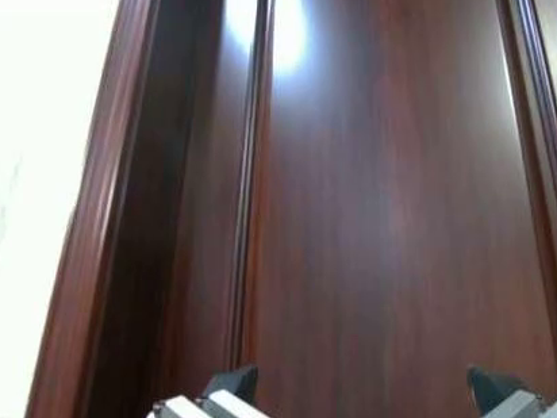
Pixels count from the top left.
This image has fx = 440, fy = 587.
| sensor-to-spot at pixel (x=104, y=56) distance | 73.6 centimetres |
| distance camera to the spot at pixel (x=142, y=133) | 67.7 centimetres |
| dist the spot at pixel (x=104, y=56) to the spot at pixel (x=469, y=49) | 54.8 centimetres |
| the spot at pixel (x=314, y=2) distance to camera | 74.0 centimetres |
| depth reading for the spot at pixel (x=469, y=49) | 55.9 centimetres |
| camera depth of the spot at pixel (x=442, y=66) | 57.1 centimetres |
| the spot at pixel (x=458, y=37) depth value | 57.5 centimetres |
